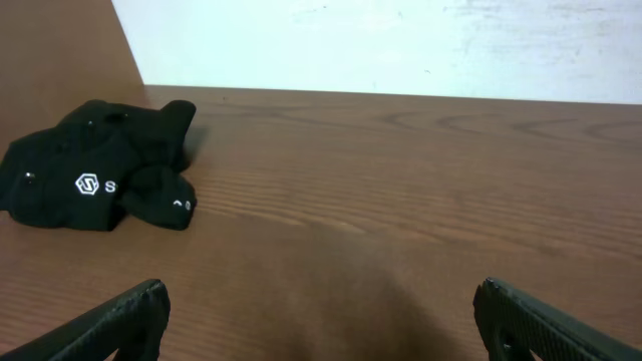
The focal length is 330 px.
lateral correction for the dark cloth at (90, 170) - left
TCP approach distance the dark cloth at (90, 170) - 9.5 in
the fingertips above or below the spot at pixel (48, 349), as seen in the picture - above
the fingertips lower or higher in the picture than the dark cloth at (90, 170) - lower
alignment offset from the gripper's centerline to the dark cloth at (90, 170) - left by 9.7 in; down by 2.7 in
